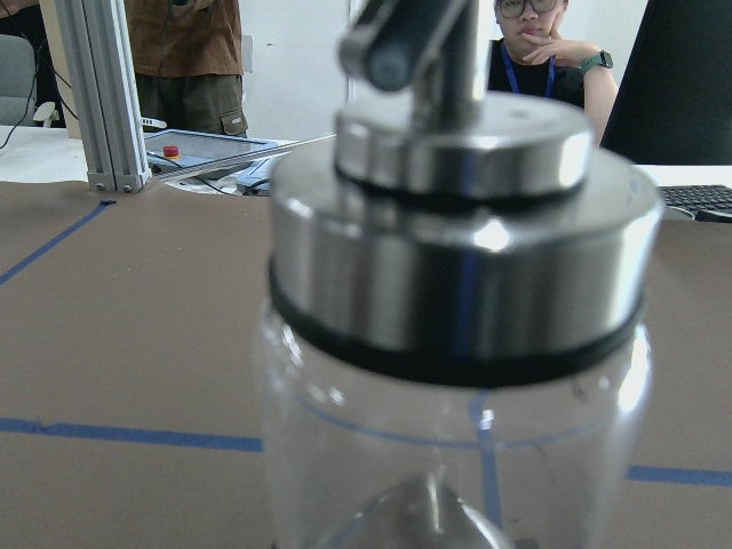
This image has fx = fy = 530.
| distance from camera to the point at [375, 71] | 24cm. |
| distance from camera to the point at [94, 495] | 27cm. |
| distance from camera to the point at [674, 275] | 51cm. |
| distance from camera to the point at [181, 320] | 41cm. |
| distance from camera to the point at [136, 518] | 26cm. |
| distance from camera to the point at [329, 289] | 32cm. |
